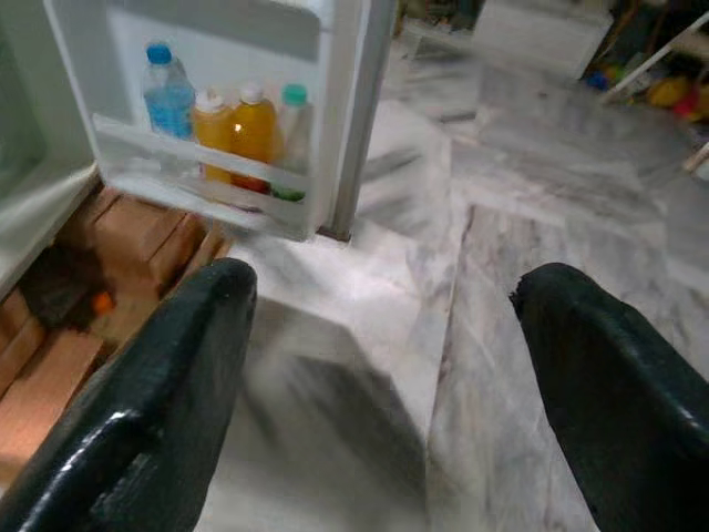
Q1. What is the distance between the camera and pixel (208, 298)? Write numbers in words.
A1. seventy-five millimetres

Q2. What is the distance between the camera and pixel (182, 147)? Write numbers in words.
A2. five hundred ninety-six millimetres

Q3. What is the distance between the camera and pixel (120, 52)? Write numbers in words.
A3. five hundred eighty millimetres

Q4. What is the distance between the camera and pixel (427, 486)? Write numbers in words.
A4. eight hundred six millimetres

Q5. What is the distance between the camera and pixel (208, 180)? Write numbers in words.
A5. six hundred sixty-four millimetres

Q6. What is the distance between the camera and pixel (603, 348)? Write numbers in words.
A6. seventy-one millimetres

